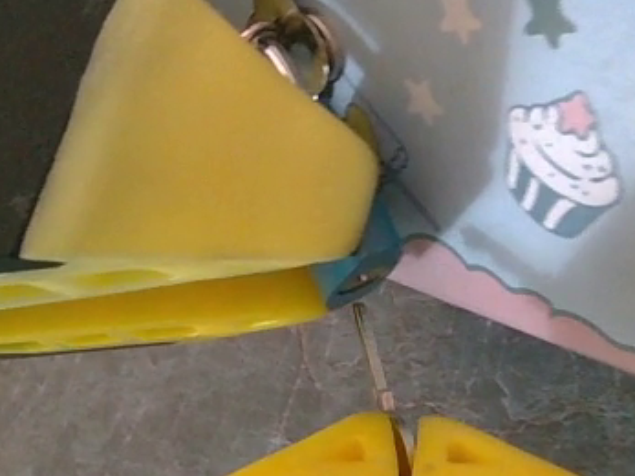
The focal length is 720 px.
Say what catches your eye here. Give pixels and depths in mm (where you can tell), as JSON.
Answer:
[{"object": "key", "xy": [374, 365]}, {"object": "padlock", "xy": [374, 240], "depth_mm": 105}]

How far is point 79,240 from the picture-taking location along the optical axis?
76mm

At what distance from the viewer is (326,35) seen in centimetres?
10.3

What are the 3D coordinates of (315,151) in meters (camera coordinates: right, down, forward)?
(0.000, -0.011, 0.091)

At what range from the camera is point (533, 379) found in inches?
6.87

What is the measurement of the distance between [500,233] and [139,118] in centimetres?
4.7

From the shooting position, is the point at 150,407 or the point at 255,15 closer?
the point at 255,15

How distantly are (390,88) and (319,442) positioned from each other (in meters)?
0.047

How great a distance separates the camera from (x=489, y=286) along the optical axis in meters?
0.099

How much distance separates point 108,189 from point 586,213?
5.2cm

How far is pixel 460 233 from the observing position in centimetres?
9.9

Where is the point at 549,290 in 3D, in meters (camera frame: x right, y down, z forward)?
(0.030, 0.007, 0.090)

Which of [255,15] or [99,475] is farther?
[99,475]

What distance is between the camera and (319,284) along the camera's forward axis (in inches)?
4.39

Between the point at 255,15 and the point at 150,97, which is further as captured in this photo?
the point at 255,15

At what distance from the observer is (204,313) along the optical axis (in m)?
0.116

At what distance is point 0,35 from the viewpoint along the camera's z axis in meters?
0.079

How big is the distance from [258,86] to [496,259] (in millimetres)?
39
